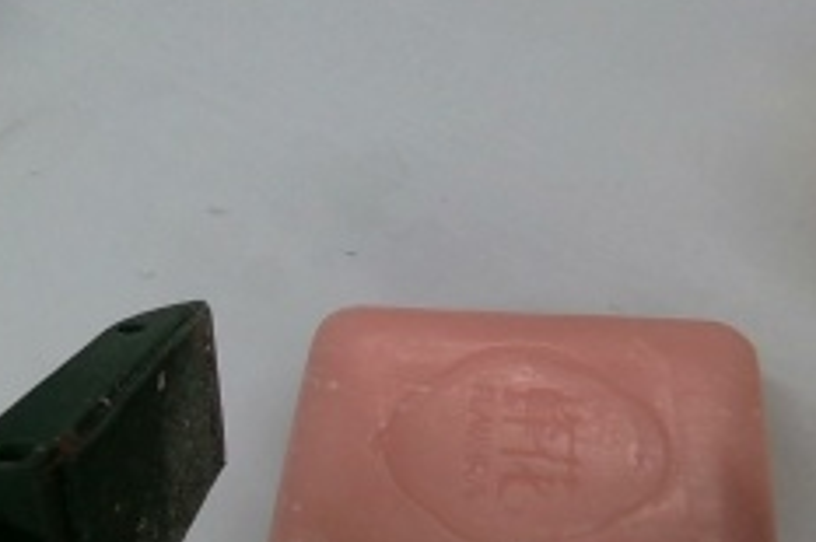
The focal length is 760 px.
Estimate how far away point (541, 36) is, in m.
0.21
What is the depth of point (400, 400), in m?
0.12
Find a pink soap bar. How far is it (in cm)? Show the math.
Location: (523, 498)
Edge pixels: (284, 470), (767, 490)
Span in the image = √((767 - 284)² + (490 - 470)²) = 483 px
Physical span ≈ 7.4 cm
Depth = focal length × physical span / span in the image = 760 × 7.4 / 483 = 11.6 cm
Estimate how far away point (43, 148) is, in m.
0.20
